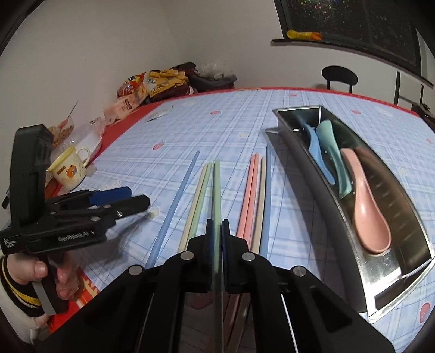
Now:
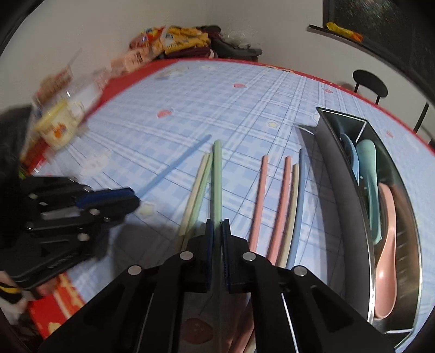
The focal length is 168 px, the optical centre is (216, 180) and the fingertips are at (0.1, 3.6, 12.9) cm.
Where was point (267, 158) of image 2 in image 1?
[240, 158]
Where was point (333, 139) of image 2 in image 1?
[288, 131]
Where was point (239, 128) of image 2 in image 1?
[216, 143]
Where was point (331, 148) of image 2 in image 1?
[289, 138]
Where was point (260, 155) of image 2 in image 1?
[234, 158]
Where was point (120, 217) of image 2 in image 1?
[131, 213]
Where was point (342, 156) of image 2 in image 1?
[297, 141]
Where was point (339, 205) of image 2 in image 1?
[305, 176]
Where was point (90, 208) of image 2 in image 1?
[104, 204]
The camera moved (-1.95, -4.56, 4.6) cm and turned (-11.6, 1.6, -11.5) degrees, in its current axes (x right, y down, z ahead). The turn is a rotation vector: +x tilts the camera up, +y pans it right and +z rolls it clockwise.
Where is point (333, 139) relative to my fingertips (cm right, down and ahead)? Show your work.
Same point in image 1: (288, 131)
Lens distortion: too large to triangulate
Depth: about 13.7 cm
Right of the camera: about 12.1 cm
Down from the camera: about -4.2 cm
Offset = (right, down, depth) - fingertips = (12.1, -4.2, 13.7) - (0.1, 3.6, 12.9) = (12.0, -7.8, 0.8) cm
Would the fingertips close on that exact spot? no
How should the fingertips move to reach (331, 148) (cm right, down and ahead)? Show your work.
Same point in image 1: (289, 138)
Lens distortion: too large to triangulate
Depth: about 14.9 cm
Right of the camera: about 12.5 cm
Down from the camera: about -3.5 cm
Offset = (right, down, depth) - fingertips = (12.5, -3.5, 14.9) - (0.1, 3.6, 12.9) = (12.4, -7.1, 2.0) cm
Would the fingertips close on that exact spot? no
